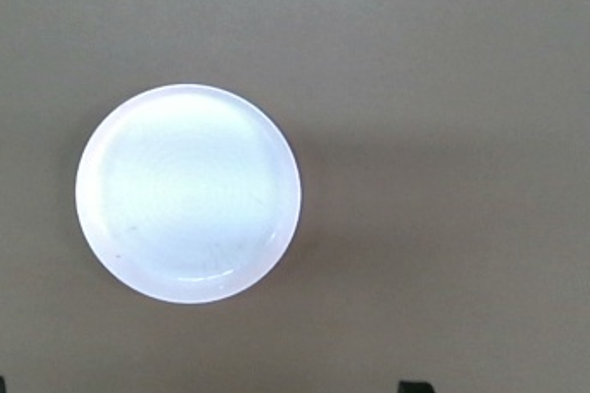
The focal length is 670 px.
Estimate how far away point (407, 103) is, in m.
0.554
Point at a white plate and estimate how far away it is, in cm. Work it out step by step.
Pixel: (187, 179)
Edges: (76, 193), (299, 193)
Size in pixels = 299 − 76 = 223 px
Physical size ≈ 18.5 cm
Distance from the camera = focal length × physical size ÷ size in pixels = 670 × 18.5 ÷ 223 = 55.6 cm
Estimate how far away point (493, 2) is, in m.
0.541
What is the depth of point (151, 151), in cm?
55.6
